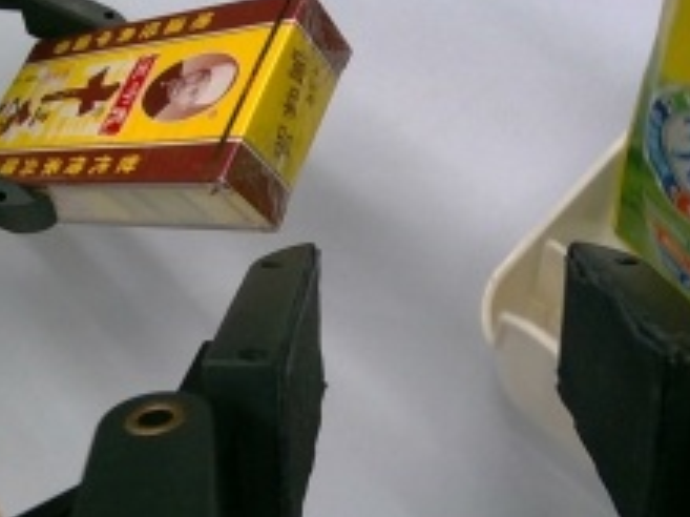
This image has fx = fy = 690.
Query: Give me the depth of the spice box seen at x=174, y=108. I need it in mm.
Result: 177 millimeters
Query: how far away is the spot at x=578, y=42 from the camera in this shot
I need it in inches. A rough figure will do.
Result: 13 inches
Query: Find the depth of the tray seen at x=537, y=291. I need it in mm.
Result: 225 millimeters
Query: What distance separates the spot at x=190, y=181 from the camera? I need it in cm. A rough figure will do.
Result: 16 centimeters
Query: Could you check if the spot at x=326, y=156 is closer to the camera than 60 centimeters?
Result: yes
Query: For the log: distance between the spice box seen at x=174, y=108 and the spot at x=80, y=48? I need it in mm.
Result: 65 millimeters
